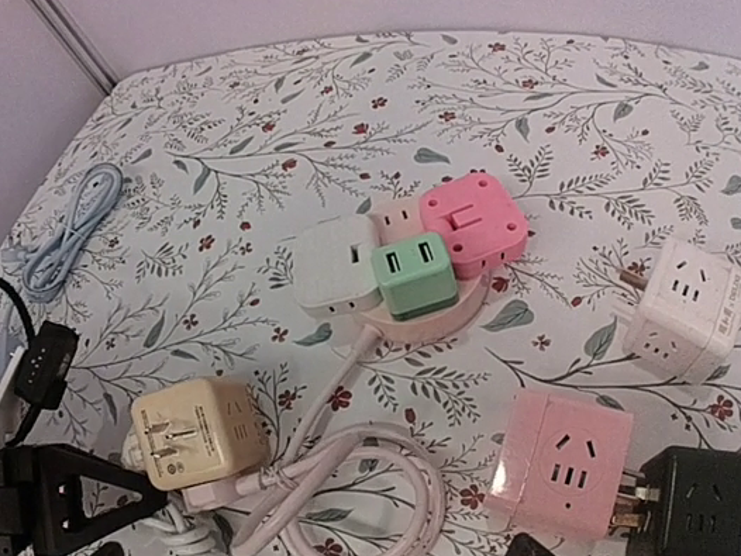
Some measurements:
**Question:** If you use the beige cube adapter as a reference, is the white plug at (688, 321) on the left or the right in the photo?
**Answer:** Right.

**Question:** in the picture, is the white plug down or up relative to the beige cube adapter?
**Answer:** Up.

**Question:** Compared with 7 inches, is the beige cube adapter wider? True or false?
**Answer:** False.

